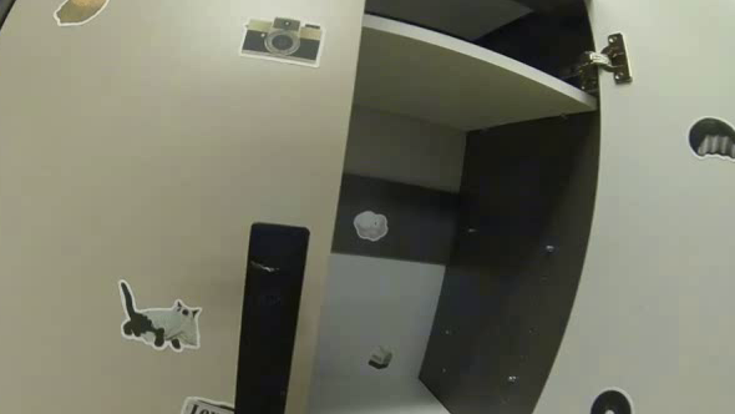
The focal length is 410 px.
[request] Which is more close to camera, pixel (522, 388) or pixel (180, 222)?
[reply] pixel (180, 222)
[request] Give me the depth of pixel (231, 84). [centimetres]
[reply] 21.7 cm
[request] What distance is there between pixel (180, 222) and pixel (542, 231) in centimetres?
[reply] 35.6 cm
